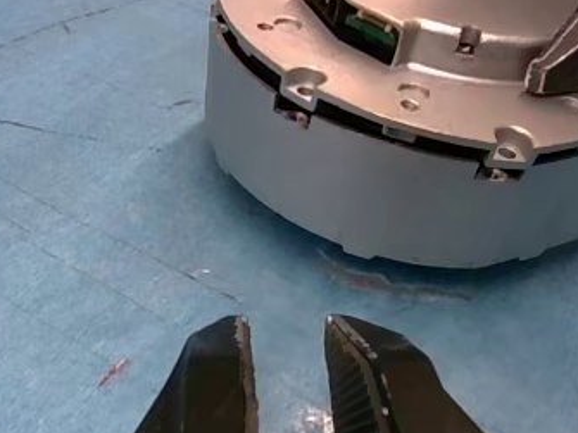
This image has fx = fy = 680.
Which is farther from the spot the photo was taken from, the surface at <21, 314> or the surface at <9, 4>?
the surface at <9, 4>
please estimate depth for the motor housing seen at <402, 190>
No need to be exact. Spell it out.
twelve centimetres
How far is the surface at <126, 92> located from the motor housing seen at <402, 190>? No need to be exact. Spell it out.
nine centimetres
What's the extra depth of the surface at <126, 92> beyond the surface at <302, 71>? No need to be exact. Spell it out.
six centimetres
Quick sanity check: the surface at <263, 366> more than 9 centimetres out from the camera?
yes
distance camera the surface at <397, 4>
No need to be exact. Spell it out.
thirteen centimetres
Say the depth of the surface at <370, 294>. No need to be exact. Spell it out.
fourteen centimetres
